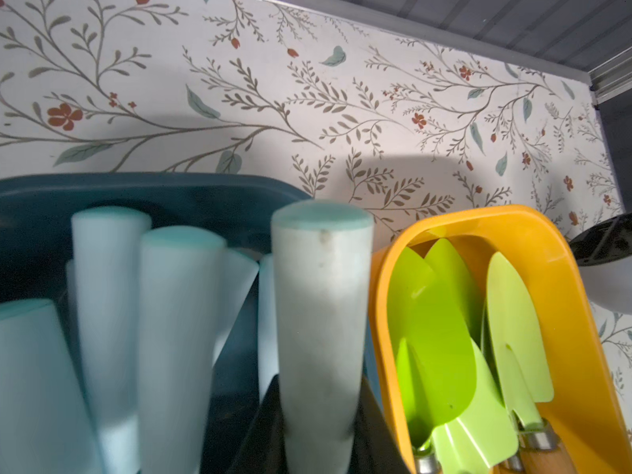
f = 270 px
> Find the depth of the blue box @ x=61, y=193. Report lengths in inches. Roughly is fine.
4 inches
> Camera-to-spot at pixel x=6, y=28 range? Report lengths in inches. Roughly is fine.
6 inches
> What depth would a depth sensor at the camera report for the spot at pixel x=494, y=304? Report lengths in inches. Roughly is fine.
7 inches
> Along the optical axis, what's the offset from the spot at pixel x=116, y=373 to the spot at pixel x=464, y=296? Report lengths in inches. Roughly is fine.
3 inches
> Depth estimate for the spot at pixel x=194, y=25, please. Report lengths in inches. Roughly is fine.
7 inches
> Note to self: check how much farther the spot at pixel x=209, y=123 is from the camera than the spot at pixel x=419, y=426. Report lengths in inches. Roughly is fine.
1 inch
